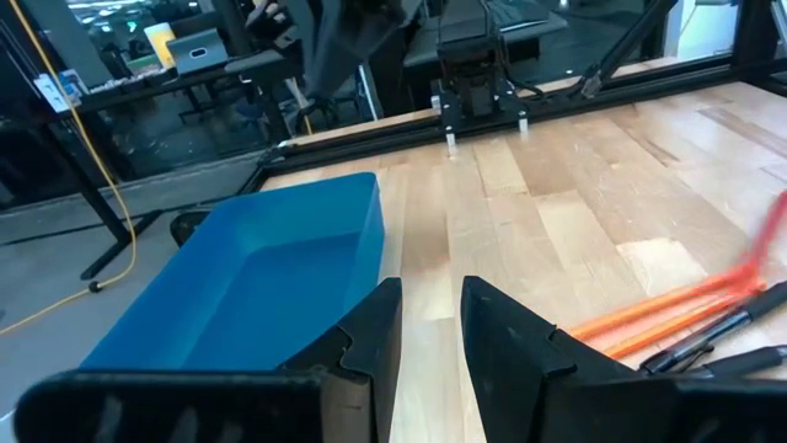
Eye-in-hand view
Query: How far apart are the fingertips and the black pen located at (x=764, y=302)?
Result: 26.4 centimeters.
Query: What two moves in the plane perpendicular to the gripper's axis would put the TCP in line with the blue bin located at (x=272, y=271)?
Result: Left: 14.4 centimeters, down: 13.5 centimeters.
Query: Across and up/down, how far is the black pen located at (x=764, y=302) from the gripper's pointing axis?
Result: Right: 22.2 centimeters, down: 7.5 centimeters.
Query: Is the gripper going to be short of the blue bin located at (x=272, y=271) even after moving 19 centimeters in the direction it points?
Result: Yep.
